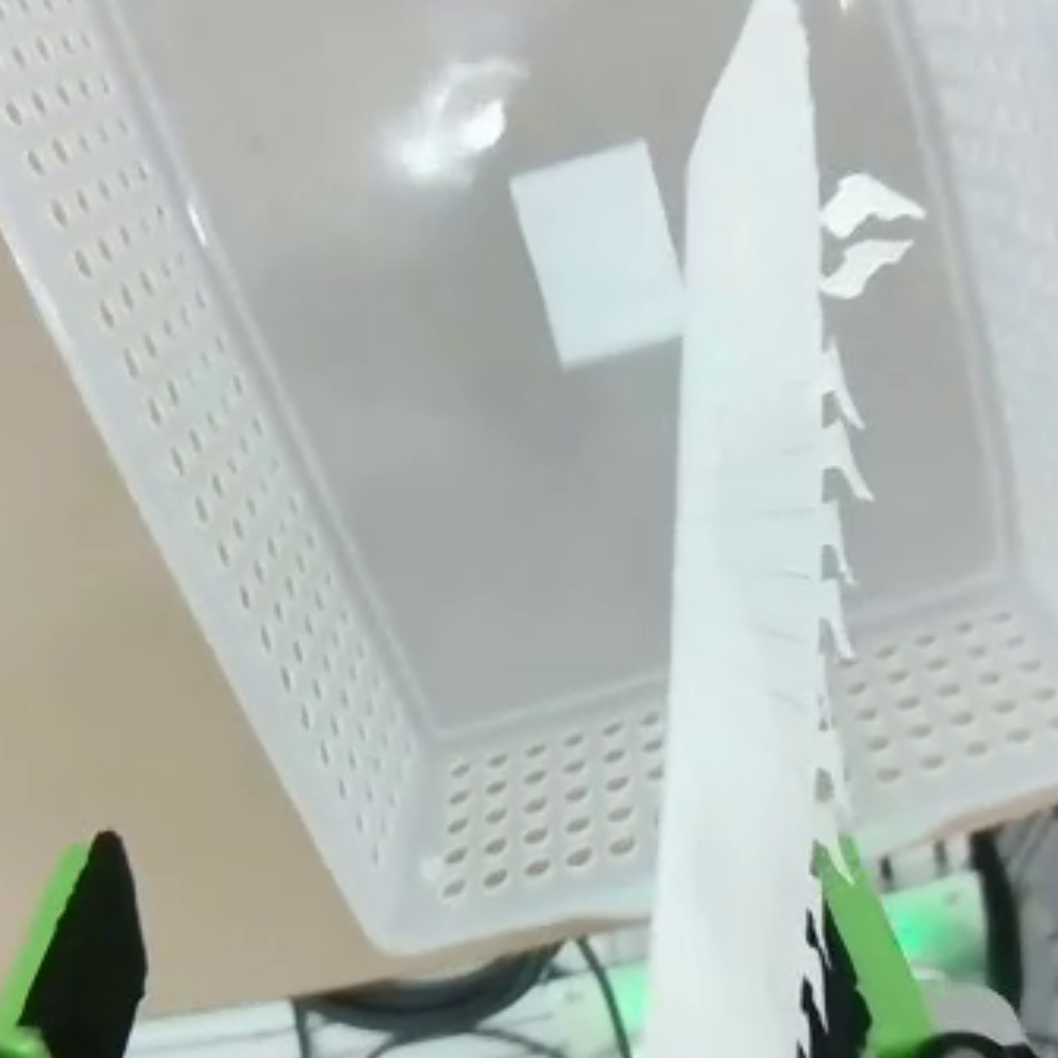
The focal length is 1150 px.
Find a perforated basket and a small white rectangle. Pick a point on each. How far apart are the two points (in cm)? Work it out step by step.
Perforated basket: at (262, 549), depth ≈ 27.6 cm
Small white rectangle: at (593, 250), depth ≈ 28.0 cm
Difference across the image ≈ 11.0 cm
Depth difference = 28.0 − 27.6 = 0.4 cm
Total distance = √(difference across the image² + depth difference²) = √(11.0² + 0.4²) = 11.0 cm
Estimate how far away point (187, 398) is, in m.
0.26
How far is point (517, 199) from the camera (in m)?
0.28
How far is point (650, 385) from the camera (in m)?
0.30
